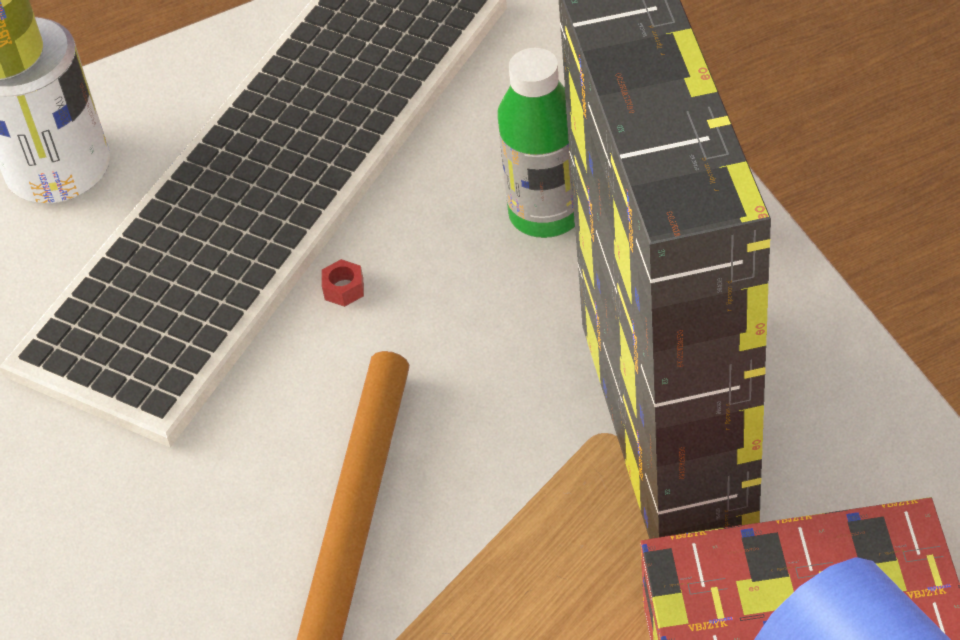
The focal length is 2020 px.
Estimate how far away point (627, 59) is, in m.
1.013
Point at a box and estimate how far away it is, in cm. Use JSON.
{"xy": [668, 262], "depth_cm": 94.6}
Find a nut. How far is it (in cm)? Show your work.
Location: (341, 274)
Edge pixels: (341, 259), (344, 306)
Apparent size = √((344 - 341)² + (306 - 259)²) = 47 px
Actual size ≈ 3.2 cm
Depth = focal length × actual size / apparent size = 2020 × 3.2 / 47 = 137.5 cm
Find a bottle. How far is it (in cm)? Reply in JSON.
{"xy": [536, 146], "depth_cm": 125.6}
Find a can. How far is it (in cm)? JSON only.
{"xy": [51, 125], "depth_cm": 132.3}
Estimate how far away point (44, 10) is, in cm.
283.3
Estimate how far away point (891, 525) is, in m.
1.076
